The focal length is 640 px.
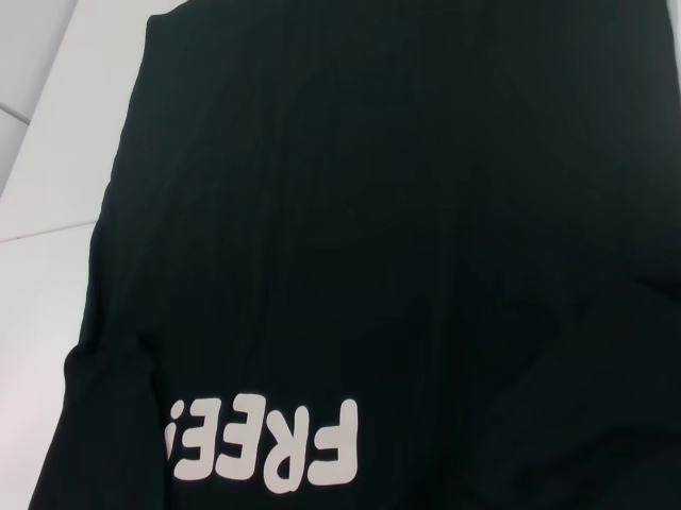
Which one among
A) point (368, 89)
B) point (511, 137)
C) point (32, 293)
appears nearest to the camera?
point (511, 137)

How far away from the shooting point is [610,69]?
1.180 feet

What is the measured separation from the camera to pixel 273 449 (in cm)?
39.7

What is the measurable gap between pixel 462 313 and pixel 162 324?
0.856 feet

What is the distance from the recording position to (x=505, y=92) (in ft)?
1.298

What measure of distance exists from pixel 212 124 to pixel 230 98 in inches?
1.12

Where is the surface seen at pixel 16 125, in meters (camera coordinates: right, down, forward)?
(-0.422, -0.169, 0.833)

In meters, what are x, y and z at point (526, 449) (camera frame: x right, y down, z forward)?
(0.085, 0.091, 0.306)

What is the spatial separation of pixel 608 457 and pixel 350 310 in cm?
17.1

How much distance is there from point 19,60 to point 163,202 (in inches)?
16.60

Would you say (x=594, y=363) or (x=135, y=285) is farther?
(x=135, y=285)

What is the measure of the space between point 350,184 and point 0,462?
0.402 m

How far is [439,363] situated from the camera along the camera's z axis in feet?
1.150

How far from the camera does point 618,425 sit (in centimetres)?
28.5

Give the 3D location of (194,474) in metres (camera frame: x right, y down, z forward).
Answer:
(-0.101, 0.144, 0.429)

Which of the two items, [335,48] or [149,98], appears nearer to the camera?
[335,48]

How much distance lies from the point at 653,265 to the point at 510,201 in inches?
3.40

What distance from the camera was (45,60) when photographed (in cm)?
86.3

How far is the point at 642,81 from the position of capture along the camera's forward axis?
0.346 meters

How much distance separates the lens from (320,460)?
14.72 inches

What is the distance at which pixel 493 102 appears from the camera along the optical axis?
0.399m

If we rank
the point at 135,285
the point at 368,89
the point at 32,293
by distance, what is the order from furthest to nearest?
1. the point at 32,293
2. the point at 135,285
3. the point at 368,89
